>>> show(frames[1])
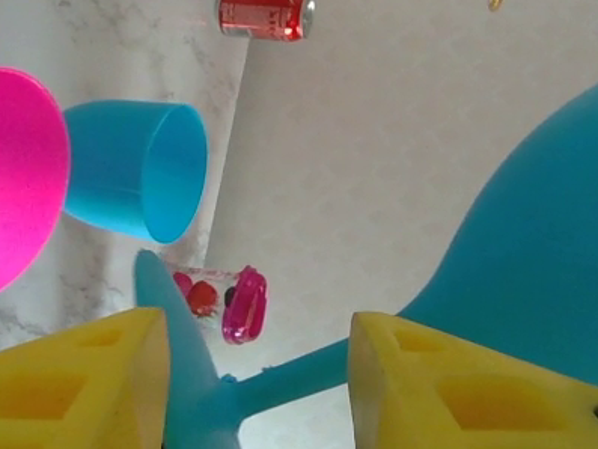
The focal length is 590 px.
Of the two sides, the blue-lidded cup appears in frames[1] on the left.
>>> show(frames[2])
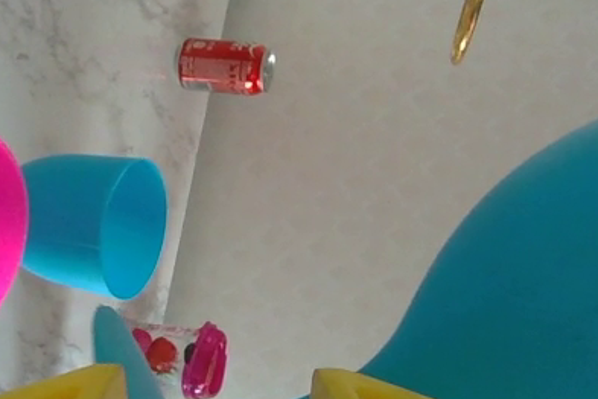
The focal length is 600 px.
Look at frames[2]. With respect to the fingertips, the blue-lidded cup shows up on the left side of the frame.
